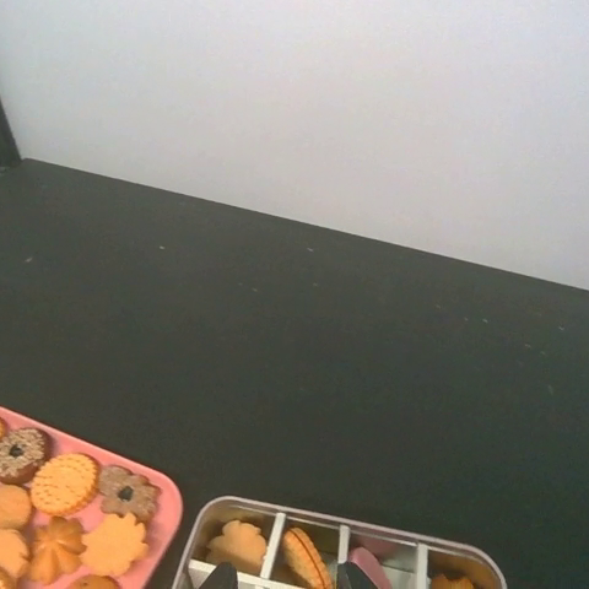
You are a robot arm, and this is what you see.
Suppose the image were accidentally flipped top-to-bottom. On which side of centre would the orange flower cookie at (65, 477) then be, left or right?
left

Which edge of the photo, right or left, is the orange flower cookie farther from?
right

